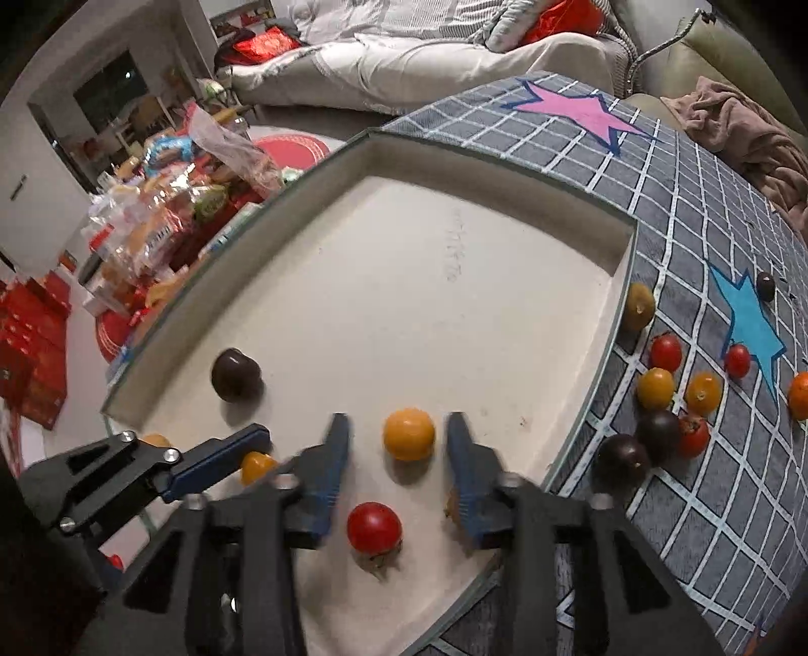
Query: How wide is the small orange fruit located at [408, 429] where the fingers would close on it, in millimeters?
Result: 20 mm.
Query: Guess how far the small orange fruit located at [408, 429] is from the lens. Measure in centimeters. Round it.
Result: 11 cm.
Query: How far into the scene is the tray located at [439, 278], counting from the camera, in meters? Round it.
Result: 0.17 m.
